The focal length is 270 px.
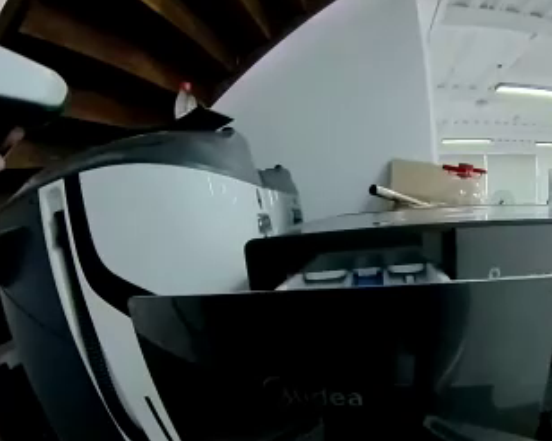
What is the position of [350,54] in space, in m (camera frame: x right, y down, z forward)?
(0.375, -1.016, 1.545)

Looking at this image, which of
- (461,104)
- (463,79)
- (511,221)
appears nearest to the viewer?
(511,221)

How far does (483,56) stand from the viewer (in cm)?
242.9

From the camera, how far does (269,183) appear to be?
3.953 feet

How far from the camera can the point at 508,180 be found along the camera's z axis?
5.311m

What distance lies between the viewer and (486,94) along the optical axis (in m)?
3.228

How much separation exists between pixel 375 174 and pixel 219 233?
1303mm

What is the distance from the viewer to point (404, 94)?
1.492 meters

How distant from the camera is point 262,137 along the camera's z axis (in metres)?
1.727

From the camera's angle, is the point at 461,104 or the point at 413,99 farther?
the point at 461,104

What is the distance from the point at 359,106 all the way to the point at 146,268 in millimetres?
1498

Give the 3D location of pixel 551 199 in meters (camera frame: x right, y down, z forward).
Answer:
(0.464, -0.068, 0.320)

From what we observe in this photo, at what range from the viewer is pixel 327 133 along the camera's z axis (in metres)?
1.628

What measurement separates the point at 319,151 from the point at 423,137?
63.3 centimetres

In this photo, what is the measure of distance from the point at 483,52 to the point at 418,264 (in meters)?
3.615

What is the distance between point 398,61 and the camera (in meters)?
1.483

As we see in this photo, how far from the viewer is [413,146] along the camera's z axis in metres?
1.500

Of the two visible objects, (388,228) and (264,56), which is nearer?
(388,228)

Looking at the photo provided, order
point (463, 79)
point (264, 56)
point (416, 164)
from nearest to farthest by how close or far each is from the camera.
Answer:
point (416, 164) → point (264, 56) → point (463, 79)

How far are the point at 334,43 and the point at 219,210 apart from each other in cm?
153.8

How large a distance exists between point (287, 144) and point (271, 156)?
0.401 ft

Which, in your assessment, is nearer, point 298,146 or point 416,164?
point 416,164

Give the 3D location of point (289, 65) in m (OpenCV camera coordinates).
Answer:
(0.033, -0.938, 1.638)
